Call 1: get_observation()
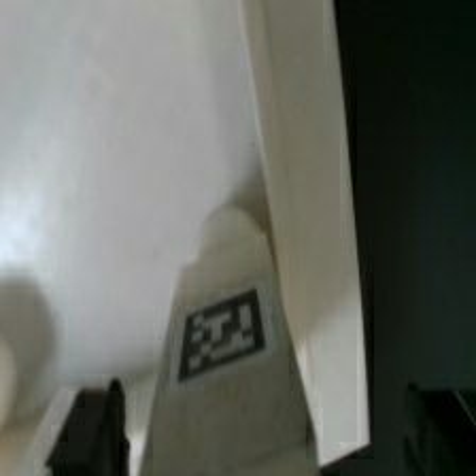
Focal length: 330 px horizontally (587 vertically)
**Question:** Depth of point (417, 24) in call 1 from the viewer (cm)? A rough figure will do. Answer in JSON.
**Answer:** {"estimate_cm": 13}

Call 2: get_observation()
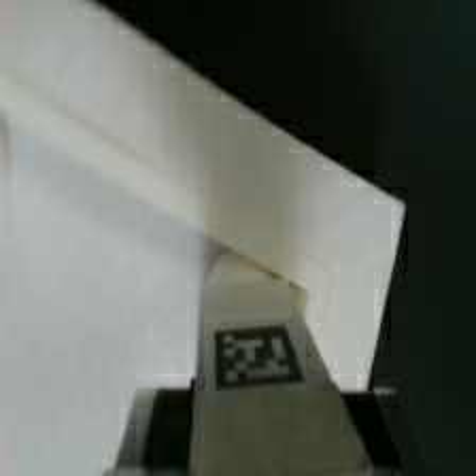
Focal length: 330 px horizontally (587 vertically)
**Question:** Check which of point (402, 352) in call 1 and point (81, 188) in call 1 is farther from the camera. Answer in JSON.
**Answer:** {"estimate": "point (402, 352) in call 1"}

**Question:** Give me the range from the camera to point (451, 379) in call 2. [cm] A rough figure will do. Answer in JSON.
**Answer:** {"estimate_cm": 16}

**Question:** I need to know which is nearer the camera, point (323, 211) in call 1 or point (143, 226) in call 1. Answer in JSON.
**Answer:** {"estimate": "point (323, 211) in call 1"}

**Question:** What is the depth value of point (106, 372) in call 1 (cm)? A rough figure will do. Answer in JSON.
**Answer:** {"estimate_cm": 15}

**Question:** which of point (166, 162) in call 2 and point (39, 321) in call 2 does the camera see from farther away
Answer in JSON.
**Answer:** {"estimate": "point (39, 321) in call 2"}

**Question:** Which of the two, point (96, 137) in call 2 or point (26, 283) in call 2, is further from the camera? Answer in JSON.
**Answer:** {"estimate": "point (26, 283) in call 2"}

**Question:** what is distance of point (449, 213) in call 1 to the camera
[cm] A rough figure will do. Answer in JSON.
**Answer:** {"estimate_cm": 15}

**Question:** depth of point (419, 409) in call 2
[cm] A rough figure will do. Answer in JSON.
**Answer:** {"estimate_cm": 16}

